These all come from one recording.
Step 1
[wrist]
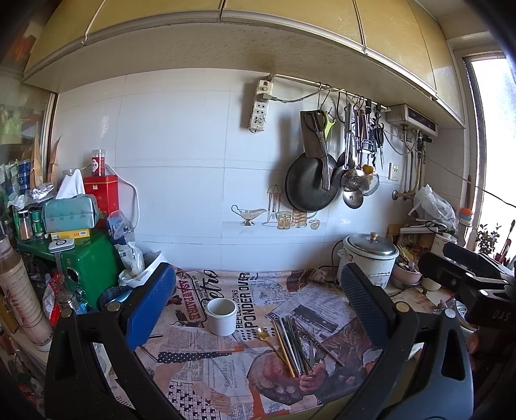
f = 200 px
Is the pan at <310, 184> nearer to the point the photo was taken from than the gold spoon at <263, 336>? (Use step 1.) No
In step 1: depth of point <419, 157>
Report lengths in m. 0.763
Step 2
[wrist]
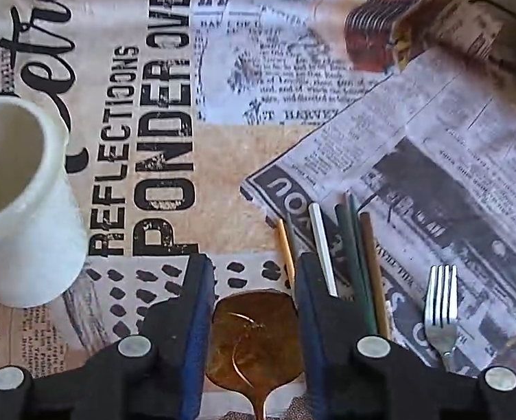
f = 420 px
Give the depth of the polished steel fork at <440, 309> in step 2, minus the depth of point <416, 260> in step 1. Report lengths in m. -0.443
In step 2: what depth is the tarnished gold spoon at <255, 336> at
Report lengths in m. 0.124
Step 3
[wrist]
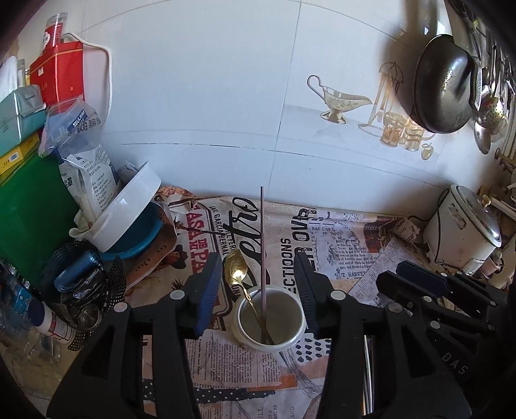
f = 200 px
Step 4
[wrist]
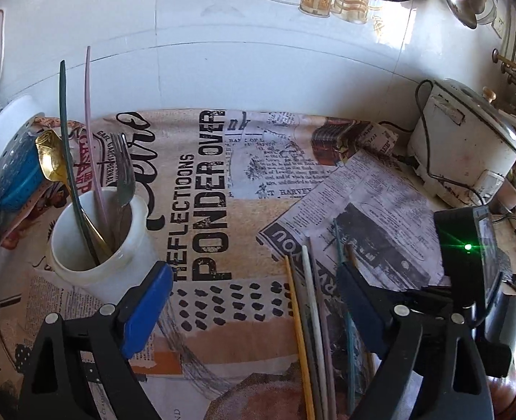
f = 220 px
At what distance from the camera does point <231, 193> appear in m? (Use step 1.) 0.726
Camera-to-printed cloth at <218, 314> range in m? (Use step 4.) 0.195
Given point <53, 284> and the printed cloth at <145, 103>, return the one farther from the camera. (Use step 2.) printed cloth at <145, 103>
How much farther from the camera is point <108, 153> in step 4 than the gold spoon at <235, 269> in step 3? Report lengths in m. 0.116
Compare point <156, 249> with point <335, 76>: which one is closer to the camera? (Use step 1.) point <335, 76>
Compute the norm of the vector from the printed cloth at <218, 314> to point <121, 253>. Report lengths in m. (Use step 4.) 0.113
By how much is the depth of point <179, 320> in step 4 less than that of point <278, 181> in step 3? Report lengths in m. 0.232
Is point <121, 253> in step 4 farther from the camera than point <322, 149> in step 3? No
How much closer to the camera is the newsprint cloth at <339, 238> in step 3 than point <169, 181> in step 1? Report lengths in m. 0.217
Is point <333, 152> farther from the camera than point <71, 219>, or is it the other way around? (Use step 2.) point <333, 152>
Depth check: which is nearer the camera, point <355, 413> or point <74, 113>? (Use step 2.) point <355, 413>
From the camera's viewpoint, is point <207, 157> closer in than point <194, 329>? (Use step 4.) No
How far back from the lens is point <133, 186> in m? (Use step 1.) 0.643
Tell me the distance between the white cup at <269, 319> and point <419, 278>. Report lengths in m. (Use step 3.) 0.198
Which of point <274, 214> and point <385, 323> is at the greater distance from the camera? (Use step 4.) point <274, 214>
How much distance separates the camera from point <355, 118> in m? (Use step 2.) 0.347
